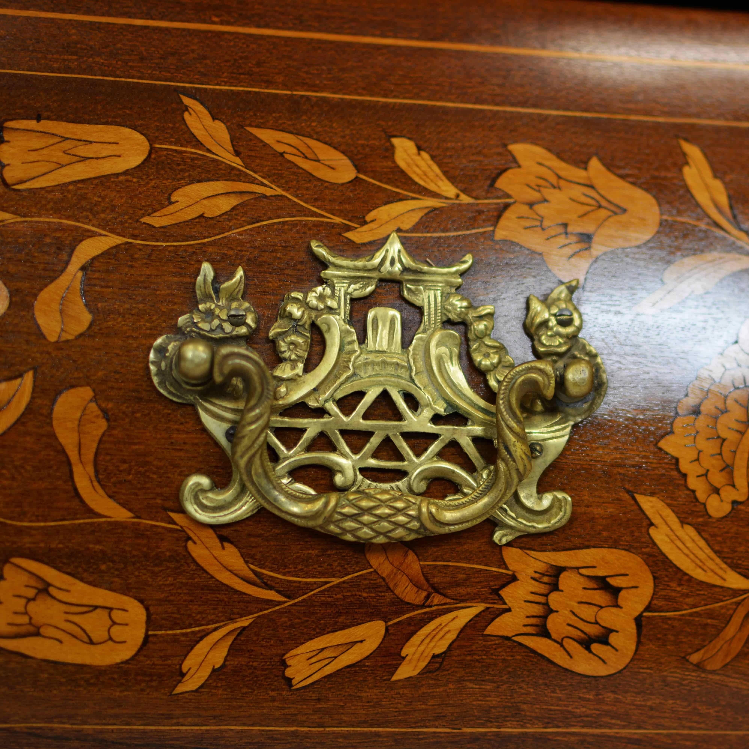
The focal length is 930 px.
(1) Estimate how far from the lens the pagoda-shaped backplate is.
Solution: 27 cm
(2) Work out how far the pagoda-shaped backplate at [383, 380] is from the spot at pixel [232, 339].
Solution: 4 cm
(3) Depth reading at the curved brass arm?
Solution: 25 cm
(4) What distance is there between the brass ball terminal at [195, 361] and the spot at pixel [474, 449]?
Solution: 8 cm
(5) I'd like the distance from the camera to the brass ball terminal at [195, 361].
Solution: 24 cm
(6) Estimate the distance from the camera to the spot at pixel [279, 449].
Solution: 26 cm
